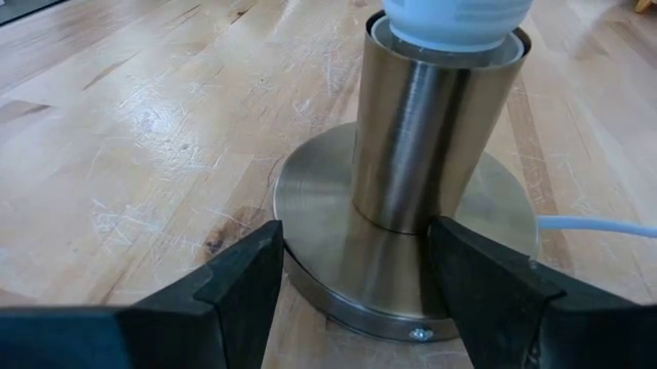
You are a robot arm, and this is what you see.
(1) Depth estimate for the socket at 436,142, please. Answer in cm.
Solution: Approximately 8.6 centimetres.
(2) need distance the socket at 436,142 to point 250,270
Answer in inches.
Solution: approx 2.2 inches
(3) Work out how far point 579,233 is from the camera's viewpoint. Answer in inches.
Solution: It's 5.1 inches away.
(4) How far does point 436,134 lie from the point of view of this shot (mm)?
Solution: 84 millimetres.
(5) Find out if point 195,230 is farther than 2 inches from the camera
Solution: yep
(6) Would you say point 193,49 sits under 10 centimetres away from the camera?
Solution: nope
